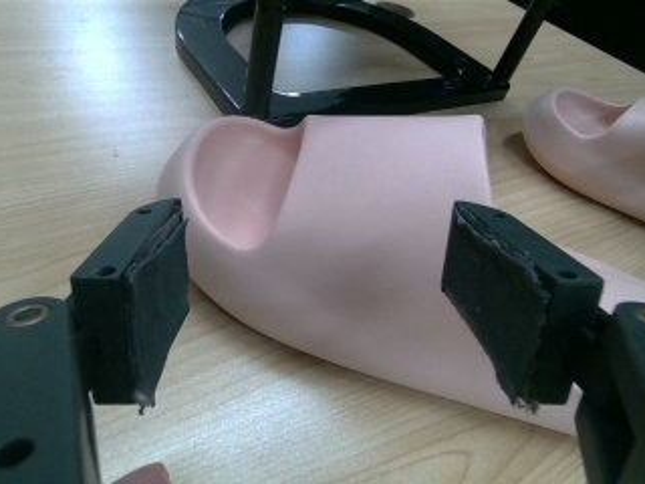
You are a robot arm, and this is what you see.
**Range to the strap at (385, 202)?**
15.9 cm

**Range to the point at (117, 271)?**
7.2 cm

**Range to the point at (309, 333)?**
16.7 cm

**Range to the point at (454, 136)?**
17.0 cm

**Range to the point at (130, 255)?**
7.8 cm

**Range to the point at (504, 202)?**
29.2 cm

